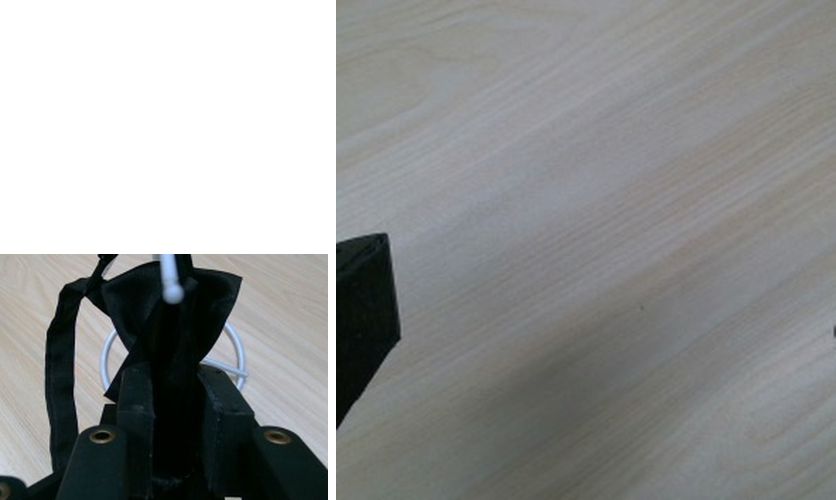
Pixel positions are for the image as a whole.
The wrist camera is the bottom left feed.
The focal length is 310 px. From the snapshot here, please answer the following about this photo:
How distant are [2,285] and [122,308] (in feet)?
1.00

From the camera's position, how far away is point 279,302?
321 millimetres

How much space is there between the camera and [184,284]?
0.287ft

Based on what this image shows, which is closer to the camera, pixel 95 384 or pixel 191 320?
pixel 191 320

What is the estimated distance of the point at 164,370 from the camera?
0.308ft

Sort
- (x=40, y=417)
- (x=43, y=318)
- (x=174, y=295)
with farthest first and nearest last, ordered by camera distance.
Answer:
(x=43, y=318) > (x=40, y=417) > (x=174, y=295)

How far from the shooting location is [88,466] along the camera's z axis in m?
0.06

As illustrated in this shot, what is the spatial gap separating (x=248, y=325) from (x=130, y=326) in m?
0.23

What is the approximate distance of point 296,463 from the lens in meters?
0.06

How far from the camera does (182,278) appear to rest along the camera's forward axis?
0.09m

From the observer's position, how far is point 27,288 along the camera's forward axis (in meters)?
0.34

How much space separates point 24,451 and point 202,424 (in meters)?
0.23

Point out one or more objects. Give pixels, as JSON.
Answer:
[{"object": "black bow tie", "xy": [171, 307]}, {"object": "thin black strap", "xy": [61, 386]}]

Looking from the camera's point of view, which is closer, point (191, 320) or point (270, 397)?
point (191, 320)

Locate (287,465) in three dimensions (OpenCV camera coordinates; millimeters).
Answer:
(25, 18, 63)

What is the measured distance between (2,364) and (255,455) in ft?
0.97

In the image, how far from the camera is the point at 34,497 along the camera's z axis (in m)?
0.06

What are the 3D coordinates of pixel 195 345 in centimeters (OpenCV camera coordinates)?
(1.0, -1.0, 9.7)
